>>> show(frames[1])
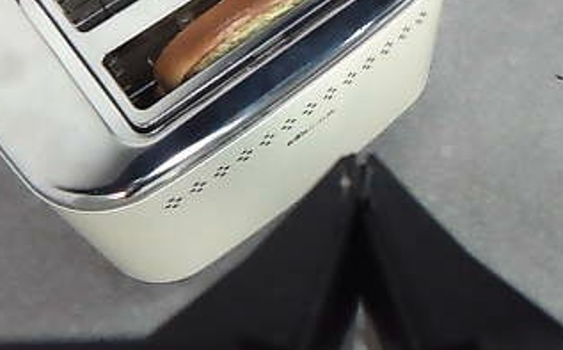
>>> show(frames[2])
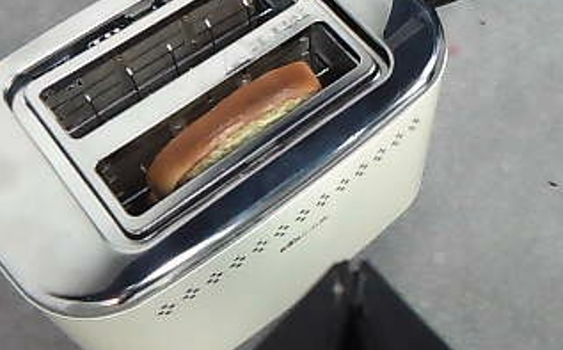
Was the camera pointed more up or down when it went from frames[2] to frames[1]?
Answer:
down
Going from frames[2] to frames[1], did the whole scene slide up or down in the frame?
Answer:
up
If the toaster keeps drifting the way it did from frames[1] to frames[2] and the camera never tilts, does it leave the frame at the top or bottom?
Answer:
bottom
